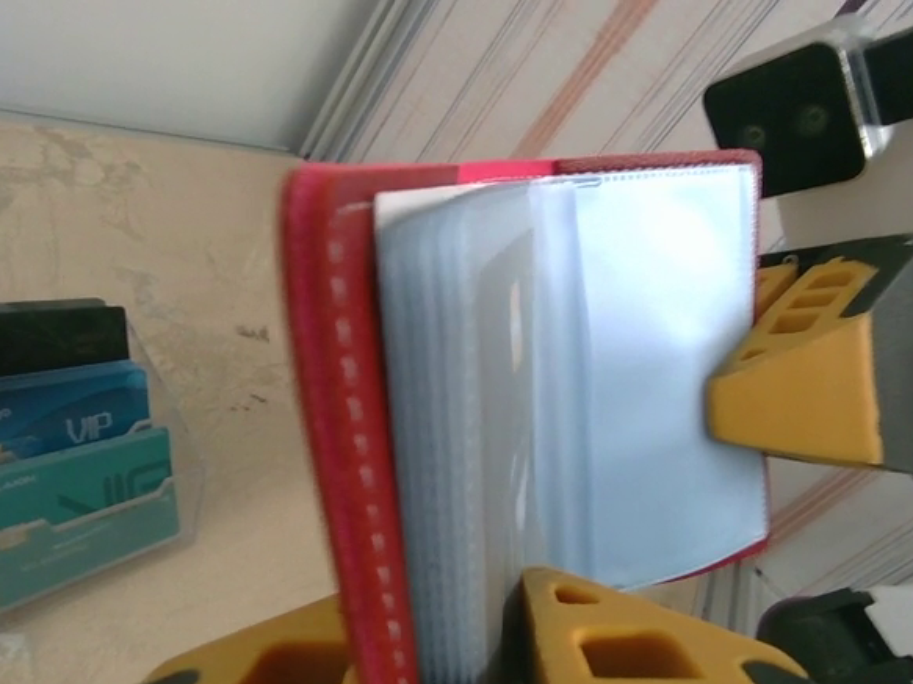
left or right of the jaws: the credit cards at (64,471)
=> left
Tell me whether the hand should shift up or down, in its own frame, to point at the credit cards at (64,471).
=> down
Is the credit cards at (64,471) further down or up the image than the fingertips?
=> up
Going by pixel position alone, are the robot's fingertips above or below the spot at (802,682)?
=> above
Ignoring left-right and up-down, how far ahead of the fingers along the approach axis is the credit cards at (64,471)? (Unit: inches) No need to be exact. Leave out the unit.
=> 6
